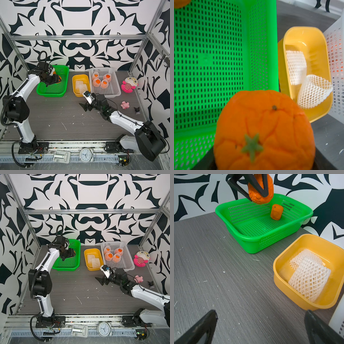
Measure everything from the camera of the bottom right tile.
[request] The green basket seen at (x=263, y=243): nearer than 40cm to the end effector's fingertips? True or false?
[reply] True
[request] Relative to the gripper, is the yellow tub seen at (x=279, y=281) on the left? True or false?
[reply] False
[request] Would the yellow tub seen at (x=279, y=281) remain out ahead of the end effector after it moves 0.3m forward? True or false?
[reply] False
